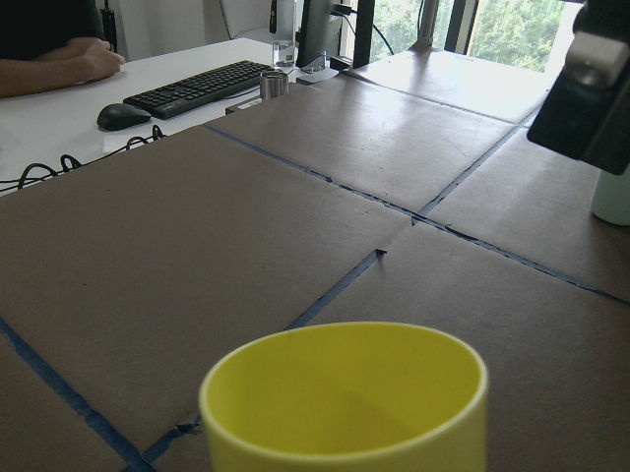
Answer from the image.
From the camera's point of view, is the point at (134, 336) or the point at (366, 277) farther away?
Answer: point at (366, 277)
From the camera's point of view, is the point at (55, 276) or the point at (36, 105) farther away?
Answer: point at (36, 105)
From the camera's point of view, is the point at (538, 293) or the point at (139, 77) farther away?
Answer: point at (139, 77)
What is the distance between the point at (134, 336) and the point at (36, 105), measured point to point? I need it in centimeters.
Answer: 86.4
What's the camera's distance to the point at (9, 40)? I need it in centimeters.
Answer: 104.4
